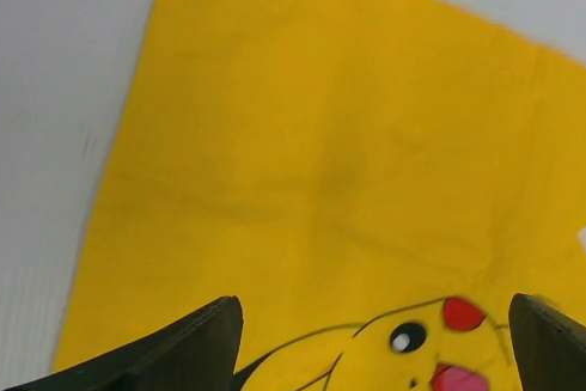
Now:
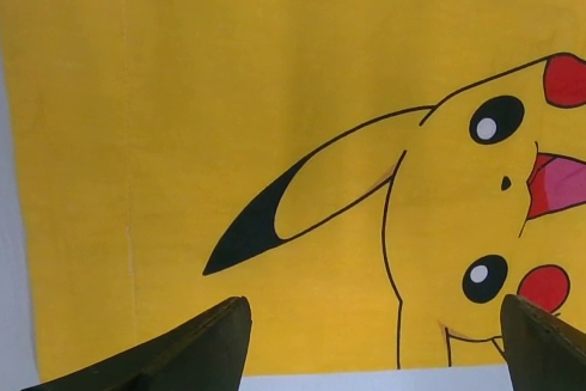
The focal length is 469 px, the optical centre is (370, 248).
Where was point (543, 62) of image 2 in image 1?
[441, 301]
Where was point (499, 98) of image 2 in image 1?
[410, 323]
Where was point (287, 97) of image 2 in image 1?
[262, 312]
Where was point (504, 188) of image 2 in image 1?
[412, 386]
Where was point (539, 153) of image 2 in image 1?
[439, 363]
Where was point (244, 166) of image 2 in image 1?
hidden
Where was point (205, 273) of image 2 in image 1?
out of view
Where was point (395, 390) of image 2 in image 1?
out of view
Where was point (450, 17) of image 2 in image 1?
[379, 269]
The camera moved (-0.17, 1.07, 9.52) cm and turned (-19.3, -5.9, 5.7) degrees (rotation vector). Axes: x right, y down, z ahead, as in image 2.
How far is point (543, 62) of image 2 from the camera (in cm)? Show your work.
Same point in image 1: (441, 301)
Lens distortion: small
Corrected for the turn = (441, 301) rotated by (19.3, 5.9, -5.7) degrees = (491, 130)
Disparity in y = 130 - 62 = 68 px
Pixels from centre = 130 - 248 = -118 px
Depth = (focal length × move down - pixels from centre × move ahead) / disparity = (469 × 1.07 - (-118) × 9.52) / 68 = (501.83 - (-1123.36)) / 68 = 1625.19 / 68 = 23.9 cm
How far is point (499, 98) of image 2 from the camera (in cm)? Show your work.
Same point in image 1: (410, 323)
Lens distortion: small
Corrected for the turn = (410, 323) rotated by (19.3, 5.9, -5.7) degrees = (459, 157)
Disparity in y = 157 - 98 = 59 px
Pixels from centre = 157 - 248 = -91 px
Depth = (focal length × move down - pixels from centre × move ahead) / disparity = (469 × 1.07 - (-91) × 9.52) / 59 = (501.83 - (-866.32)) / 59 = 1368.15 / 59 = 23.2 cm
